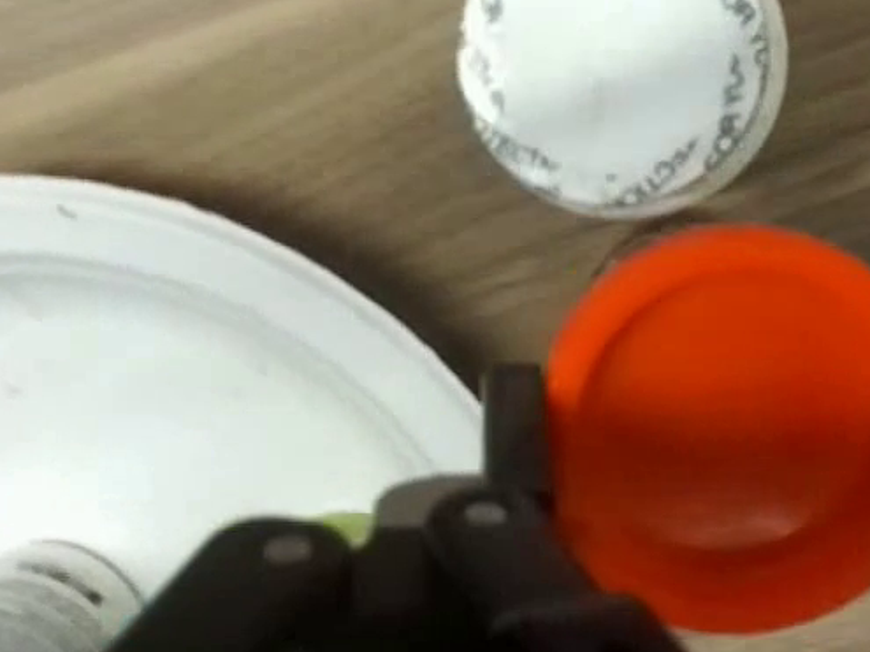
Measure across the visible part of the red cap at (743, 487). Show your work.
True size ~ 5.1 cm
Edges: (743, 227), (743, 631)
Apparent size = 631 - 227 = 404 px
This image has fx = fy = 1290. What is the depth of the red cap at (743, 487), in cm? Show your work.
Depth = focal length * true size / apparent size = 1290 * 5.1 / 404 = 16.3 cm
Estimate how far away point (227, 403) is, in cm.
27.6
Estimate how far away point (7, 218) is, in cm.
24.6
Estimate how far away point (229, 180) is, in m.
0.263
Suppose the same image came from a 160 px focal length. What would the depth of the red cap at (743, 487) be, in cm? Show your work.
Depth = focal length * true size / apparent size = 160 * 5.1 / 404 = 2.0 cm
